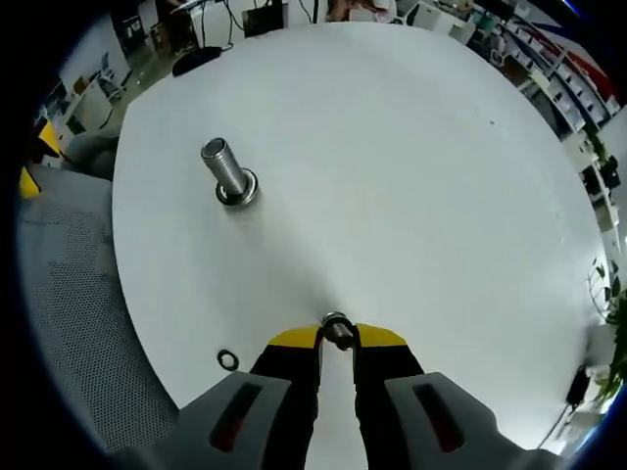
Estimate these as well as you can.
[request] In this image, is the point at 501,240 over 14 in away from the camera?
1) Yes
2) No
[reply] 2
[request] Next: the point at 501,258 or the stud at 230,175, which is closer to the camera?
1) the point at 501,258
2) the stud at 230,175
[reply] 2
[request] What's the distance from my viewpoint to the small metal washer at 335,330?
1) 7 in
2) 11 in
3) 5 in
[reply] 3
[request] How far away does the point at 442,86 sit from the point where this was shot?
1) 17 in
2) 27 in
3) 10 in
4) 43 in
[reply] 3
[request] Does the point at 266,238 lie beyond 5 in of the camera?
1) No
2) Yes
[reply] 2
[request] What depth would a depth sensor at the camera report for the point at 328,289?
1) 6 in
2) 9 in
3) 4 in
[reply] 1
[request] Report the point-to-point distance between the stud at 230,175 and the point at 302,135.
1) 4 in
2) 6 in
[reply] 1
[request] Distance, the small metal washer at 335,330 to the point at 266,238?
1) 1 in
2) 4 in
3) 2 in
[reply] 2
